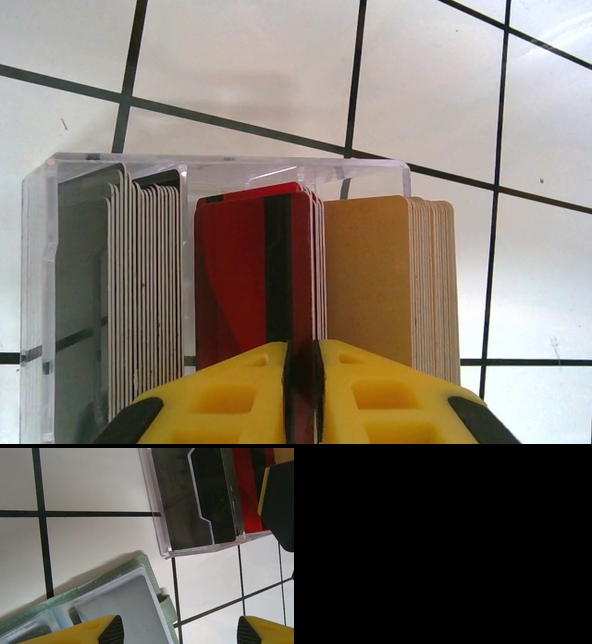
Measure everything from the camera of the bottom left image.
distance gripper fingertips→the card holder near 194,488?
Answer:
4.2 in
